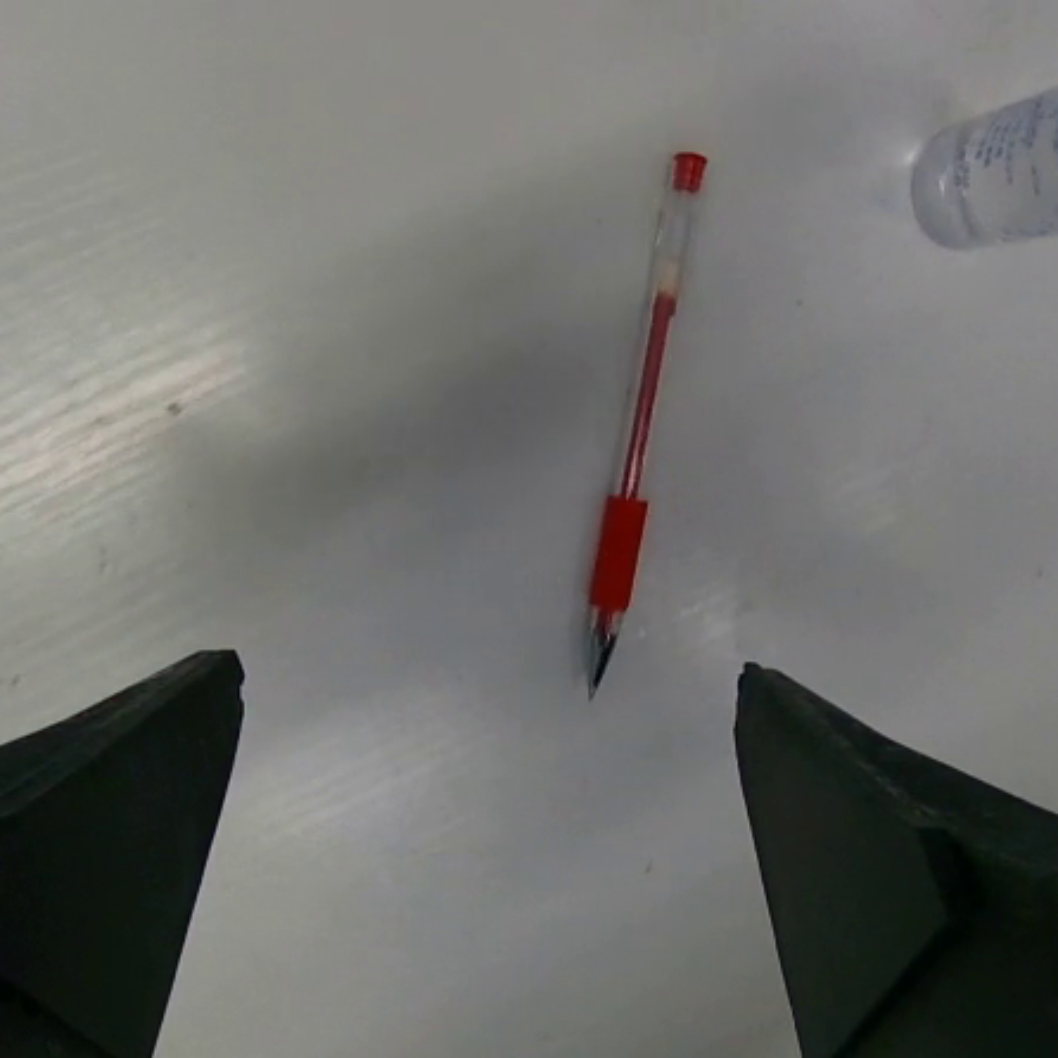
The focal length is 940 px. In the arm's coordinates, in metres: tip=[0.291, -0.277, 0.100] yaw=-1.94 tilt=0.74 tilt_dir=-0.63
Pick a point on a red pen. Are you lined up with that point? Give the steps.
Red pen: at (622, 532)
Spot straight below the gripper: (414, 581)
Gap right in the picture ≈ 0.052 m
Gap up in the picture ≈ 0.012 m
Picture right, in the arm's axes = (cos(yaw), sin(yaw)) = (cos(-1.94), sin(-1.94)) = (-0.361, -0.933)
Picture up, in the arm's axes = (-sin(yaw), cos(yaw)) = (0.933, -0.361)
Move = gap right · picture right + gap up · picture up = 0.052 · (-0.361, -0.933) + 0.012 · (0.933, -0.361) = (-0.008, -0.053) m
Target = tip + move = (0.291, -0.277) + (-0.008, -0.053) = (0.283, -0.330) m
Distance to move = √((-0.008)² + (-0.053)²) = 0.054 m
Lined up (within 0.02 m)? 0.054 ≥ 0.02, so no
